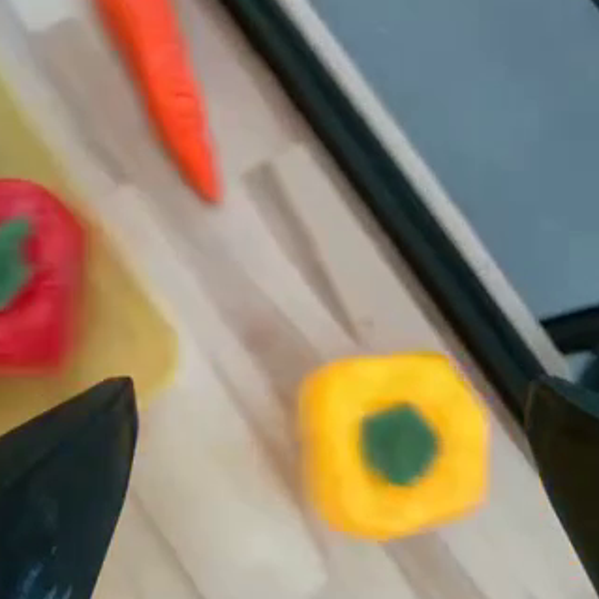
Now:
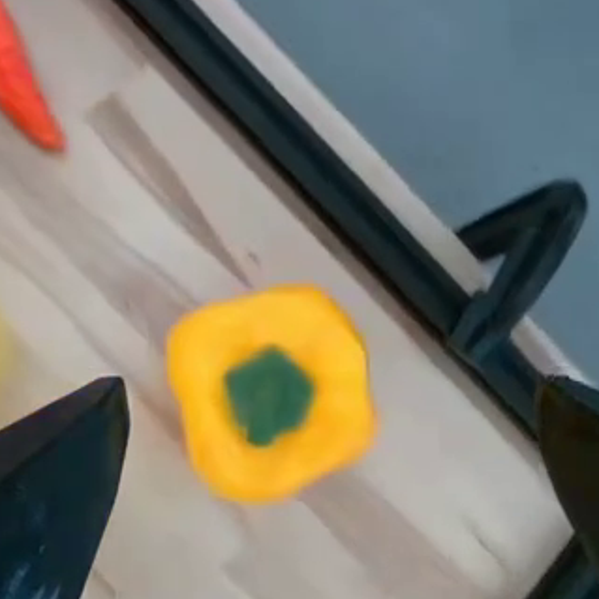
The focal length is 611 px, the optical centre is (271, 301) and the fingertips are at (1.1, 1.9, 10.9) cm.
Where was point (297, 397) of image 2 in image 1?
[423, 450]
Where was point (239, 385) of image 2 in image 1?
[374, 431]
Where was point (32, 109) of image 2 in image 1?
[203, 167]
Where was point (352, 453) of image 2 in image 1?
[465, 507]
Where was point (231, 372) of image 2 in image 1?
[368, 419]
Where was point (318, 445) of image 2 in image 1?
[438, 495]
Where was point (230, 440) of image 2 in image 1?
[360, 477]
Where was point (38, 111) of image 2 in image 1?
[207, 169]
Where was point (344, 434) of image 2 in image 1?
[462, 489]
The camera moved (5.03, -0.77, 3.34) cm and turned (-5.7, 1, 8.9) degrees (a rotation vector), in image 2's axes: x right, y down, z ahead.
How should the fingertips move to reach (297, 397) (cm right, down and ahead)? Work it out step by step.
Same point in image 1: (423, 450)
Lens distortion: small
Corrected for the turn = (423, 450) rotated by (5.7, -1, -8.9) degrees = (425, 363)
Shift in x = 425 - 297 = 128 px
Pixels from centre = 425 - 271 = 154 px
Depth = (focal length · move right - pixels from centre · move ahead) / shift = (611 · 5.03 - 154 · 3.34) / 128 = (3073.33 - 514.36) / 128 = 2558.97 / 128 = 20.0 cm
Right of the camera = (x - centre x) · depth / focal length = (297 - 271) · 20.0 / 611 = 0.9 cm
Down from the camera = (y - centre y) · depth / focal length = (397 - 301) · 20.0 / 611 = 3.1 cm
Offset = (right, down, depth) - fingertips = (0.9, 3.1, 20.0) - (1.1, 1.9, 10.9) = (-0.2, 1.2, 9.1) cm
Between the fingers? no
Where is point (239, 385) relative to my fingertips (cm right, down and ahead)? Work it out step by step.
Same point in image 1: (374, 431)
Lens distortion: small
Corrected for the turn = (374, 431) rotated by (5.7, -1, -8.9) degrees = (376, 352)
Shift in x = 376 - 239 = 137 px
Pixels from centre = 376 - 271 = 105 px
Depth = (focal length · move right - pixels from centre · move ahead) / shift = (611 · 5.03 - 105 · 3.34) / 137 = (3073.33 - 350.7) / 137 = 2722.63 / 137 = 19.9 cm
Right of the camera = (x - centre x) · depth / focal length = (239 - 271) · 19.9 / 611 = -1.0 cm
Down from the camera = (y - centre y) · depth / focal length = (385 - 301) · 19.9 / 611 = 2.7 cm
Offset = (right, down, depth) - fingertips = (-1.0, 2.7, 19.9) - (1.1, 1.9, 10.9) = (-2.1, 0.8, 9.0) cm
Between the fingers? no
